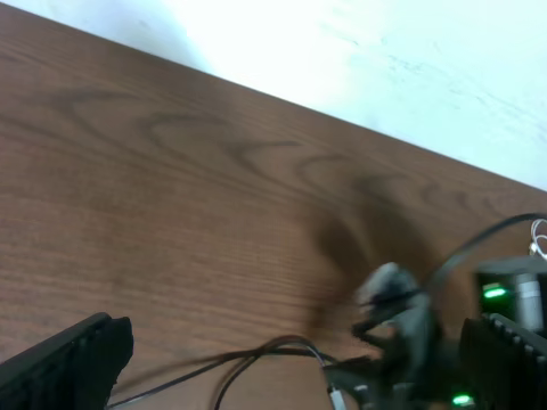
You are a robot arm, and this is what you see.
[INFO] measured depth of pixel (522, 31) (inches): 15.7
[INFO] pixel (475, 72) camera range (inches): 18.3
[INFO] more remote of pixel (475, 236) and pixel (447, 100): pixel (475, 236)
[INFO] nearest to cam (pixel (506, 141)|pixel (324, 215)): pixel (324, 215)
